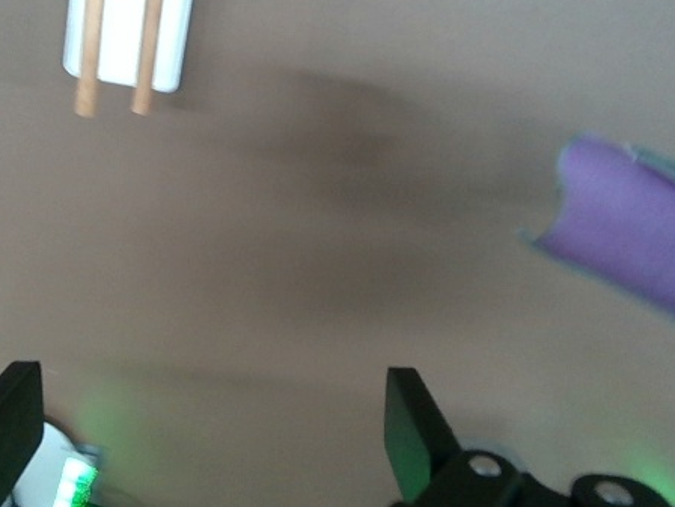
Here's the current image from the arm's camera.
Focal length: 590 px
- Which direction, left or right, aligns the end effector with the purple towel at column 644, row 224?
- Right
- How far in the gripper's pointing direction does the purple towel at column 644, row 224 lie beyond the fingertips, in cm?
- Approx. 17.4 centimetres
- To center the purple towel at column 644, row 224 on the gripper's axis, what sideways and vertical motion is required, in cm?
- 23.7 centimetres right, then 2.1 centimetres up
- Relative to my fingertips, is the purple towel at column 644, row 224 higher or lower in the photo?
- Higher
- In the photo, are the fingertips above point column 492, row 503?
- Yes
